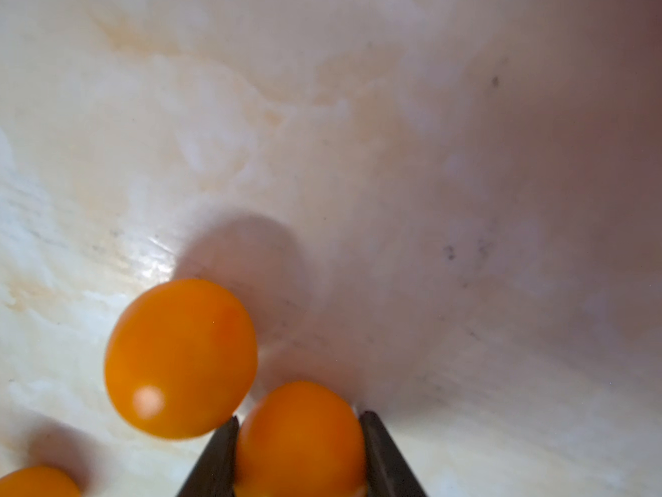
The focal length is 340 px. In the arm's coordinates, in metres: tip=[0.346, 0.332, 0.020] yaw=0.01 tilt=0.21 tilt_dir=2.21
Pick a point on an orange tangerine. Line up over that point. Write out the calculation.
Orange tangerine: pixel (301, 463)
Going straight down, the gripper lands at: (297, 433)
Gap right in the picture ≈ 0.004 m
Gap up in the picture ≈ 0.013 m (as if seen from straight overhead; perspective puts the point's pixel below the landing spot)
Picture right, in the arm's axes = (cos(yaw), sin(yaw)) = (cos(0.01), sin(0.01)) = (1.000, 0.010)
Picture up, in the arm's axes = (-sin(yaw), cos(yaw)) = (-0.010, 1.000)
Move = gap right × picture right + gap up × picture up = 0.004 × (1.000, 0.010) + 0.013 × (-0.010, 1.000) = (0.004, 0.013) m
New position = tip + move = (0.346, 0.332) + (0.004, 0.013) = (0.350, 0.345) m
Length of the move = √(0.004² + 0.013²) = 0.014 m
Lined up before moving (within 0.02 m)? 0.014 < 0.02, so yes
